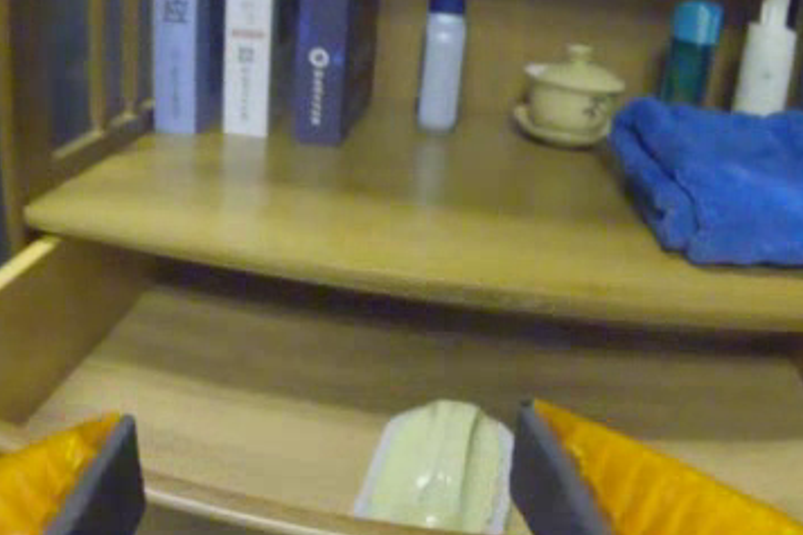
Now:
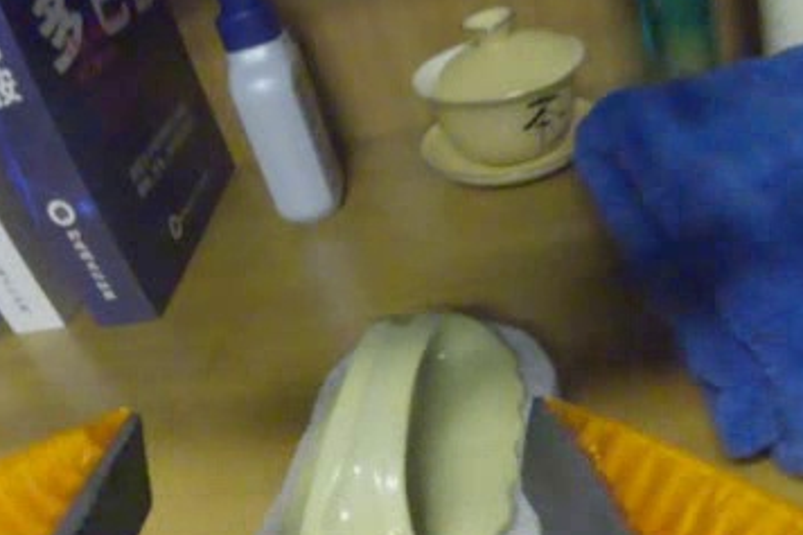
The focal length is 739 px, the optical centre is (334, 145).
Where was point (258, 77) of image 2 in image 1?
[442, 32]
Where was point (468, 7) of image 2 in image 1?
[568, 41]
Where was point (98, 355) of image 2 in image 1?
[273, 162]
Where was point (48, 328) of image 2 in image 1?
[251, 134]
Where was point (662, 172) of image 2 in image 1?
[658, 133]
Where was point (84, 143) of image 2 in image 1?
[348, 25]
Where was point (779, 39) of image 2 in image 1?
[738, 110]
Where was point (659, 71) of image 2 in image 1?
[667, 102]
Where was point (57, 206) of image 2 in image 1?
[318, 53]
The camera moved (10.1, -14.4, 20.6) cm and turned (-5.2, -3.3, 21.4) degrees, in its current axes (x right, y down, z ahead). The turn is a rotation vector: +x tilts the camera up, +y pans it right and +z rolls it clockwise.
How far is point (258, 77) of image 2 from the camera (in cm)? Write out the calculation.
In image 1: (442, 32)
Lens distortion: too large to triangulate
Depth by eye ≈ 34.1 cm
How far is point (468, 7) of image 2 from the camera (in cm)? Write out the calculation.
In image 1: (568, 41)
Lens distortion: too large to triangulate
Depth by eye ≈ 41.4 cm
